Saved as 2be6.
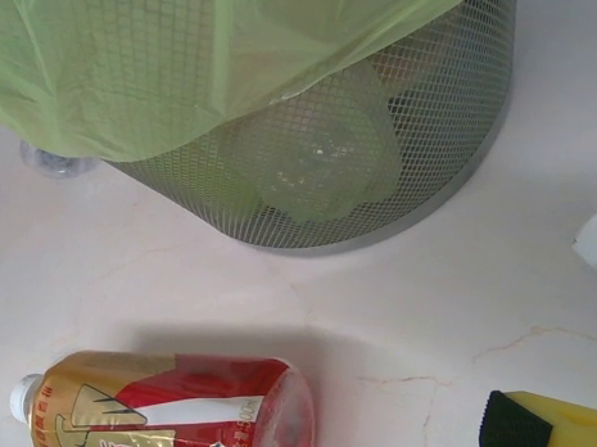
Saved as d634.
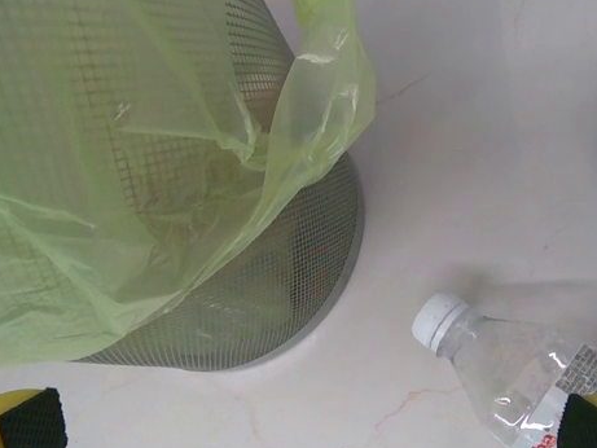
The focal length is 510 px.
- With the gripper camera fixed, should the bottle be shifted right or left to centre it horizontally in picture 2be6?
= right
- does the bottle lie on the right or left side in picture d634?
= right
